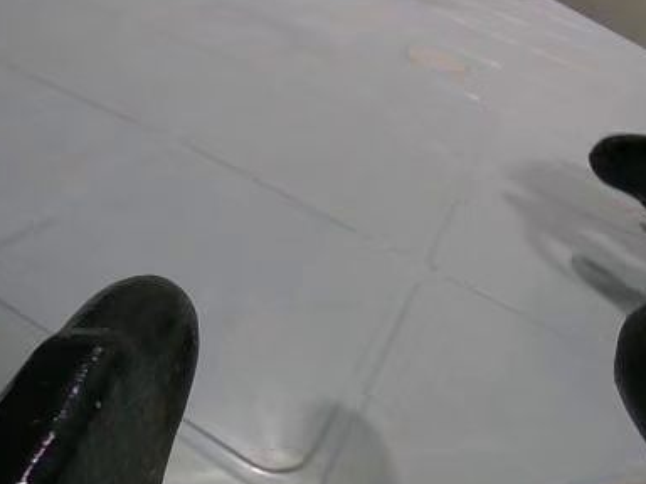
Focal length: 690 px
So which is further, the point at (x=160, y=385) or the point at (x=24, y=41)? The point at (x=24, y=41).
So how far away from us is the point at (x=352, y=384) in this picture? ~17.7cm.
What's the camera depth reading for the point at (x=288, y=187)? ~26.6cm.
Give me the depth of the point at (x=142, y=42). ~37.8cm.
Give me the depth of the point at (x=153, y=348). ~8.4cm.
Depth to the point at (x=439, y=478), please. ~15.5cm.
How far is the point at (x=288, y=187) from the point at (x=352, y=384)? ~10.9cm.
